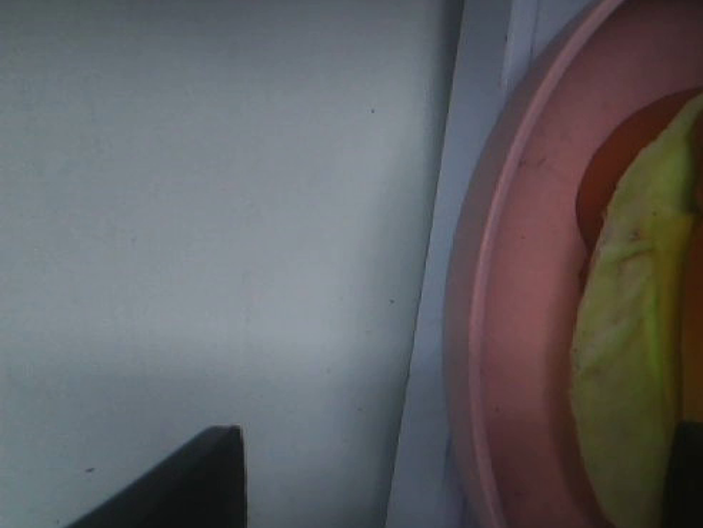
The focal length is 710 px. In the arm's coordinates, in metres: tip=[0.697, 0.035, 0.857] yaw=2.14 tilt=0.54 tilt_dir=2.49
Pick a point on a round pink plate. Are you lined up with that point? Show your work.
Round pink plate: pixel (523, 334)
Where the gripper would land: (272, 336)
Gap right in the picture ≈ 0.047 m
Gap up in the picture ≈ 0.008 m
Picture right, in the arm's axes = (cos(yaw), sin(yaw)) = (cos(2.14), sin(2.14)) = (-0.539, 0.842)
Picture up, in the arm's axes = (-sin(yaw), cos(yaw)) = (-0.842, -0.539)
Move = gap right × picture right + gap up × picture up = 0.047 × (-0.539, 0.842) + 0.008 × (-0.842, -0.539) = (-0.032, 0.035) m
New position = tip + move = (0.697, 0.035) + (-0.032, 0.035) = (0.665, 0.070) m
Length of the move = √((-0.032)² + 0.035²) = 0.047 m
Lined up (within 0.02 m)? 0.047 ≥ 0.02, so no
